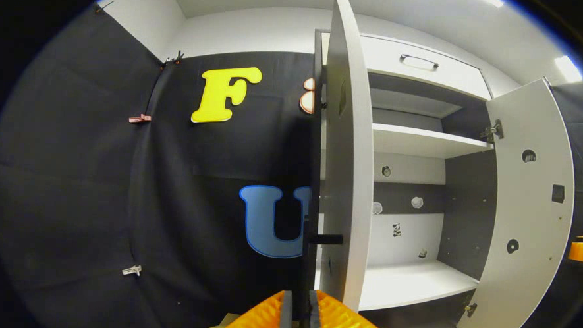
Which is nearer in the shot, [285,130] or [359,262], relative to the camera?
[359,262]

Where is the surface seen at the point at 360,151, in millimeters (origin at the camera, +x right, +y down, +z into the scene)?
(48, -11, 146)

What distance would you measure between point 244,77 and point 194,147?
15.96 inches

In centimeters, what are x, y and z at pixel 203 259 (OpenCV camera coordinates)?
(-37.9, 43.5, 75.6)

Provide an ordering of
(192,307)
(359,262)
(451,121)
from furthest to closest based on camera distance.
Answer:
1. (192,307)
2. (451,121)
3. (359,262)

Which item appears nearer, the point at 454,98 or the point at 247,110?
the point at 454,98

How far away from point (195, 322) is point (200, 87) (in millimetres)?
1277

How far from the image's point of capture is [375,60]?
439 millimetres

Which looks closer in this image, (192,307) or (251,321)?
(251,321)

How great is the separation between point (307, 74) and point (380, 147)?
0.511 m

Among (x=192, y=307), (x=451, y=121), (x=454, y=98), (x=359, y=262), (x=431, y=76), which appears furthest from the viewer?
(x=192, y=307)

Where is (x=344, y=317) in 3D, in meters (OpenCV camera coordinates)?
(0.027, 0.089, 0.080)

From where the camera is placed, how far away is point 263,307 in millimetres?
94

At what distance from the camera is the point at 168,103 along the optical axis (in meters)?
0.822

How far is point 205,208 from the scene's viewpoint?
0.782 m

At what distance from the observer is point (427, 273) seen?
1.708 feet

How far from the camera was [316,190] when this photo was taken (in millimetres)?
388

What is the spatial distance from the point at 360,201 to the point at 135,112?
95.1 centimetres

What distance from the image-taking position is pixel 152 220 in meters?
0.736

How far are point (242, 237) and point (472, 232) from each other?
33.05 inches

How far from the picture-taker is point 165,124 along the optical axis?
0.804m

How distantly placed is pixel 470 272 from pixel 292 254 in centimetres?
67.5

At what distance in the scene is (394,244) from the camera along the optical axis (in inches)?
26.29
